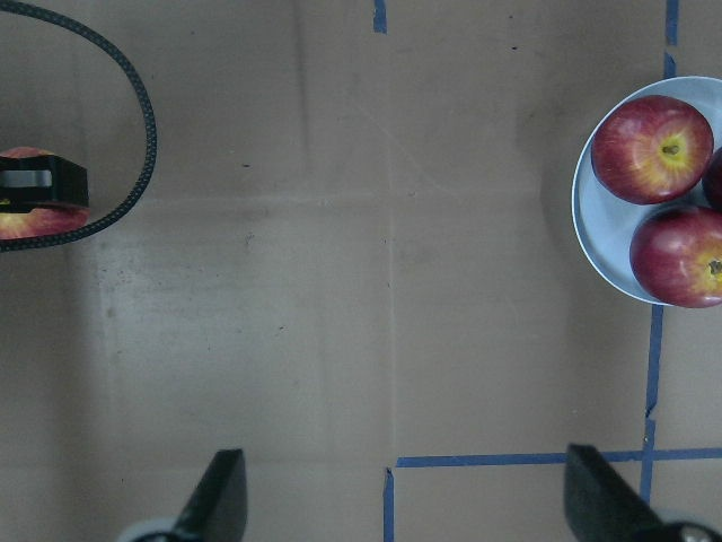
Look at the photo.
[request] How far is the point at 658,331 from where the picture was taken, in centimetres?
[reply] The camera sees the point at 658,331 at a depth of 45.8 cm.
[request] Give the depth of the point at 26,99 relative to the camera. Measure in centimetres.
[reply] The depth of the point at 26,99 is 42.9 cm.
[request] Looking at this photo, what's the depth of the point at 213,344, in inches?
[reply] The z-distance from the camera to the point at 213,344 is 18.1 in.
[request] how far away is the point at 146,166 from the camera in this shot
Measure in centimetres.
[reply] From where the picture was taken, the point at 146,166 is about 43.6 cm away.
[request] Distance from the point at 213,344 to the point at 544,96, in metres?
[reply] The point at 213,344 lies at a distance from the point at 544,96 of about 0.349 m.
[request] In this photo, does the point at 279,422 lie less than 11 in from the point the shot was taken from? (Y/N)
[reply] N
